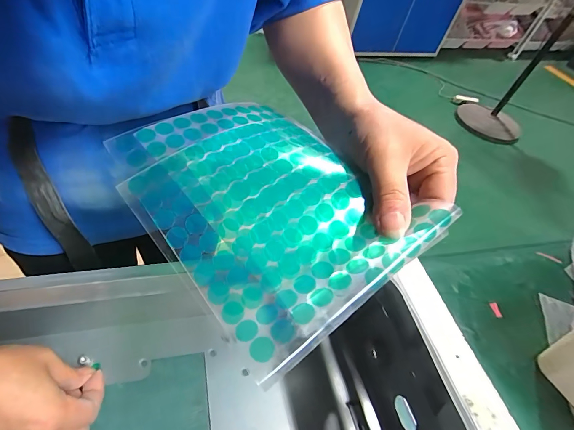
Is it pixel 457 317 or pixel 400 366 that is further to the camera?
pixel 457 317

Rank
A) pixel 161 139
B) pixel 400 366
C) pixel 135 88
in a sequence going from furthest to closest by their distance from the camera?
pixel 400 366 → pixel 135 88 → pixel 161 139

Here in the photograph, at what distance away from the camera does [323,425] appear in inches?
11.21

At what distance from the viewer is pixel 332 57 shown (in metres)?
0.27

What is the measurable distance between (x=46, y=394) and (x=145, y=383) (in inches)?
3.51

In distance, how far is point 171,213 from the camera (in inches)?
7.00

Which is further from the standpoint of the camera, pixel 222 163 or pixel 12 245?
pixel 12 245

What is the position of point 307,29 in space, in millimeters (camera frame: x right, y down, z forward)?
(16, -161, 284)

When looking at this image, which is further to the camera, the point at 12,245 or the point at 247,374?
the point at 12,245

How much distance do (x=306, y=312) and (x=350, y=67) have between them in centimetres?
19.8

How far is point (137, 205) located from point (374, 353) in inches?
9.45

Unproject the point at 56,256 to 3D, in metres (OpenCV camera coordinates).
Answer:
(-0.294, 0.053, 0.380)

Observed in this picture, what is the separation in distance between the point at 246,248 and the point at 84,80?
0.15 meters

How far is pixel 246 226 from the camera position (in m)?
0.18

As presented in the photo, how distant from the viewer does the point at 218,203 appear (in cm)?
18.6

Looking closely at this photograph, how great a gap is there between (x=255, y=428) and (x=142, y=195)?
220 mm

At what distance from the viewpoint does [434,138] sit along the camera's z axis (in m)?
0.21

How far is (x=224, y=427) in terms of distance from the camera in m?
0.27

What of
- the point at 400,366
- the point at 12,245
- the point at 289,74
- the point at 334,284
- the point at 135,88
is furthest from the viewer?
the point at 12,245

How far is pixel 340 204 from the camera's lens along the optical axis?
0.660 feet

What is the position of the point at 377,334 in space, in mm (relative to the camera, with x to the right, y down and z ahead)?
(77, 104, 293)

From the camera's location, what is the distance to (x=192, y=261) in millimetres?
173

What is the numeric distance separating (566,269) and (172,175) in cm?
51.6
